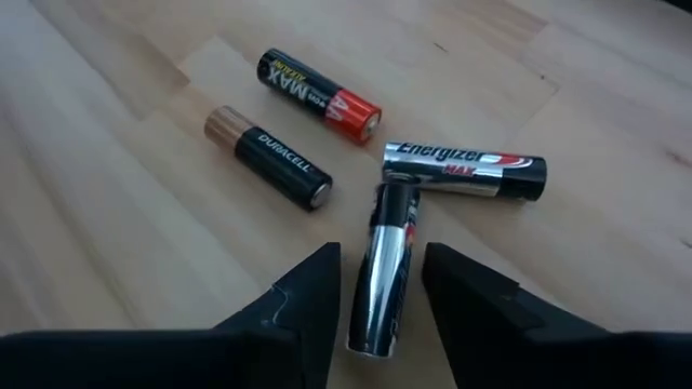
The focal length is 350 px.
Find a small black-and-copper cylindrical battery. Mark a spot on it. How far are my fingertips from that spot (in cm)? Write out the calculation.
Where the fingertips would meet: at (382, 256), depth ≈ 10.9 cm
Small black-and-copper cylindrical battery: at (282, 166), depth ≈ 10.3 cm
Ahead = object depth − fingertip depth = 10.3 − 10.9 = -0.6 cm
Right of the fingertips ≈ -3.0 cm
Down from the fingertips ≈ -2.7 cm
Straight-line distance = √(ahead² + right² + down²) = √((-0.6)² + (-3.0)² + (-2.7)²) = 4.1 cm
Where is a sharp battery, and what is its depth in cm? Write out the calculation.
Pixel: (383, 275)
Opposite edges: (369, 354), (398, 184)
Apparent span = √((398 − 369)² + (354 − 184)²) = 172 px
Actual span ≈ 4.5 cm
Distance = focal length × actual span / apparent span = 350 × 4.5 / 172 = 9.2 cm
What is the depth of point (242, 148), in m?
0.107
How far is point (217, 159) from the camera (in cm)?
11.9
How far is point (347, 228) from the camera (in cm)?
10.7
